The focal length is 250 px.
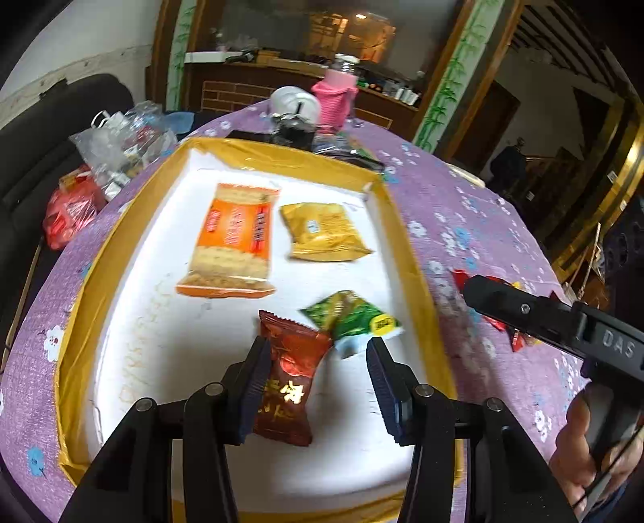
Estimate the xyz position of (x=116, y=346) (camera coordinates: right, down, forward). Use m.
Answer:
(-0.134, 0.046, 0.119)

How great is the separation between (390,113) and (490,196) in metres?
0.701

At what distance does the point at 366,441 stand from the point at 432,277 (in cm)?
18.7

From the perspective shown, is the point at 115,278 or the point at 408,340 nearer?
the point at 115,278

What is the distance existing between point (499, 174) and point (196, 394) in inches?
140.64

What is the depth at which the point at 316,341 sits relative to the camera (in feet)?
0.468

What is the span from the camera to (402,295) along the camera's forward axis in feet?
0.661

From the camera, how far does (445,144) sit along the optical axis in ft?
3.642

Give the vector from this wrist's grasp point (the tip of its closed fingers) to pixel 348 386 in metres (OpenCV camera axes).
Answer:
(0.021, 0.039, 0.024)

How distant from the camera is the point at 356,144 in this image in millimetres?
356

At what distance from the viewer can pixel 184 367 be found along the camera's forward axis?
0.131 m

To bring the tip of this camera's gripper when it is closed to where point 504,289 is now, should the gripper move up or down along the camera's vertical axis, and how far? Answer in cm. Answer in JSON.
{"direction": "up", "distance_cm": 2.9}

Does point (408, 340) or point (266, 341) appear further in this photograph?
point (408, 340)

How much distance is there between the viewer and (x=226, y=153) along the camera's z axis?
23.8 centimetres

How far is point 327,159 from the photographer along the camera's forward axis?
10.23 inches

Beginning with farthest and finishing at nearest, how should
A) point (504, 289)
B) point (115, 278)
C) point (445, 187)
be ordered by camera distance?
point (445, 187) > point (115, 278) > point (504, 289)

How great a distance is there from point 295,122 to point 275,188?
5.61 inches

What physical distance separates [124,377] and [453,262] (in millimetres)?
359

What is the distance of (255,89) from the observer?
897 millimetres

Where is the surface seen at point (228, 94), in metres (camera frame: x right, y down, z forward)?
(-0.444, -0.908, 0.921)

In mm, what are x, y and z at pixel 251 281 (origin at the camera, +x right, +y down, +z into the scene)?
(-45, 3, 164)

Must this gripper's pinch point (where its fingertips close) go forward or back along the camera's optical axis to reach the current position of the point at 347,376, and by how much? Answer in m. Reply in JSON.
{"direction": "forward", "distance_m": 0.028}

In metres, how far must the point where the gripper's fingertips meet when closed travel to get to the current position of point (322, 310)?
0.044

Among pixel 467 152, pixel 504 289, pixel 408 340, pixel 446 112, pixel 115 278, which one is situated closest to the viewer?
pixel 504 289

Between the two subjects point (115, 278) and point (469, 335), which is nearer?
point (115, 278)

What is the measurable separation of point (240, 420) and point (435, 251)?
0.293m

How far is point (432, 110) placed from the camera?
3.389 feet
